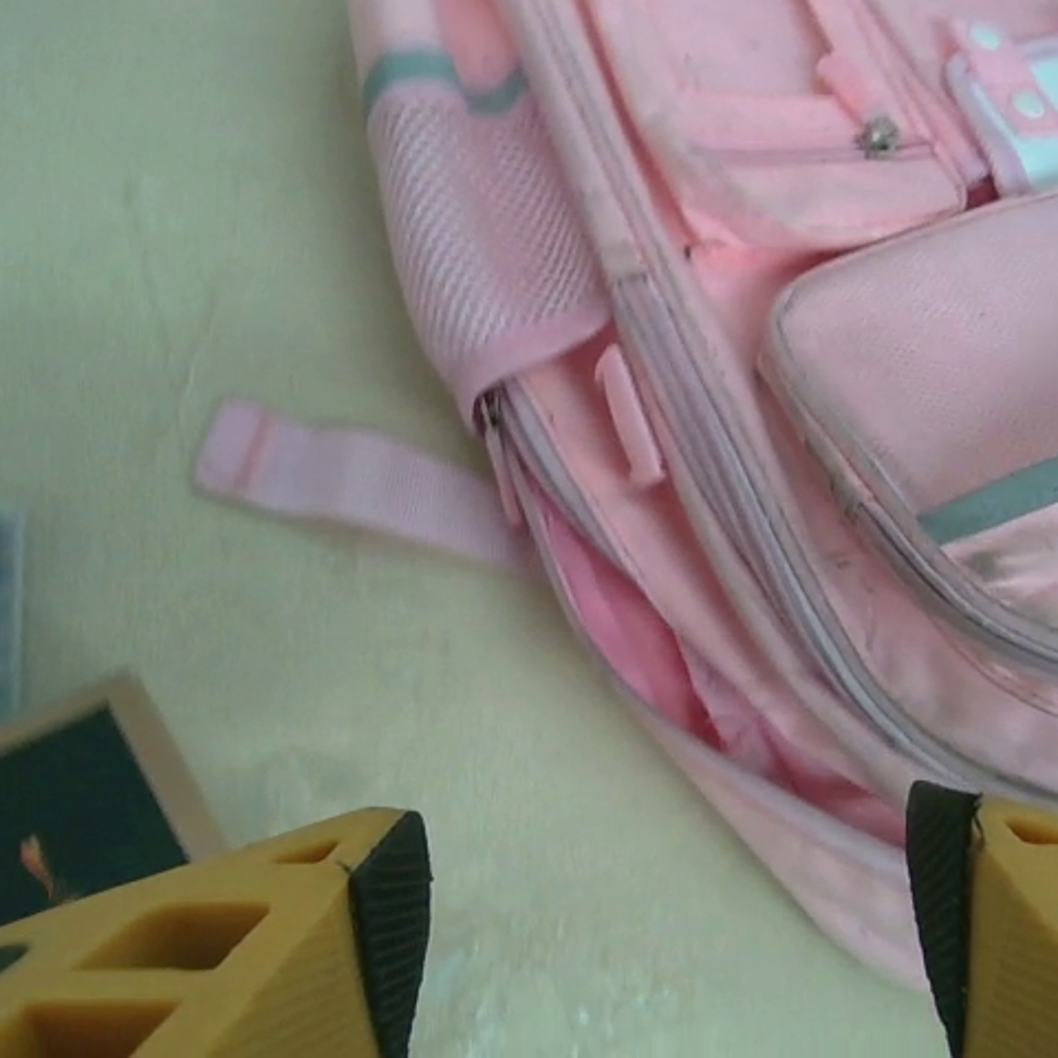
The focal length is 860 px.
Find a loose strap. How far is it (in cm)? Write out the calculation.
Position in the image: (338, 472)
Edge pixels: (203, 443), (503, 517)
Size in the image = sqrt((503 - 203)^2 + (517 - 443)^2) = 309 px
Real size: about 7.9 cm
Distance from the camera = focal length * real size / size in the image = 860 * 7.9 / 309 = 22.0 cm
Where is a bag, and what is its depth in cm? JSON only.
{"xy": [1019, 375], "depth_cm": 23.5}
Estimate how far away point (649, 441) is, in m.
0.215
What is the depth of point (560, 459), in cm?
21.4
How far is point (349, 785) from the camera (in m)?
0.209
